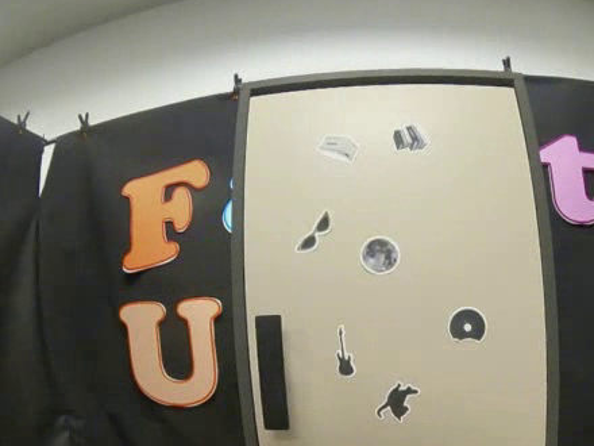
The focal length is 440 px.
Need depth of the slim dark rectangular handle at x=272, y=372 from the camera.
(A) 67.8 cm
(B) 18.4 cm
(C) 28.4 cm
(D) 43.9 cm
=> (D) 43.9 cm
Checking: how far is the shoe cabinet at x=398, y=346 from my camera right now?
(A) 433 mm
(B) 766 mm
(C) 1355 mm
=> (A) 433 mm
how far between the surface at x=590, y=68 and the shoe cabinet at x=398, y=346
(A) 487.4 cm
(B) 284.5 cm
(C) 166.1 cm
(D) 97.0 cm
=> (C) 166.1 cm
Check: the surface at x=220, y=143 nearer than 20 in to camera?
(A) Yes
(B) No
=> (B) No
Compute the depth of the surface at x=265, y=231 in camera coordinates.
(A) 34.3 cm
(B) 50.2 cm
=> (B) 50.2 cm
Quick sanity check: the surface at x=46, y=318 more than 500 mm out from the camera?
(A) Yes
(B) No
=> (A) Yes
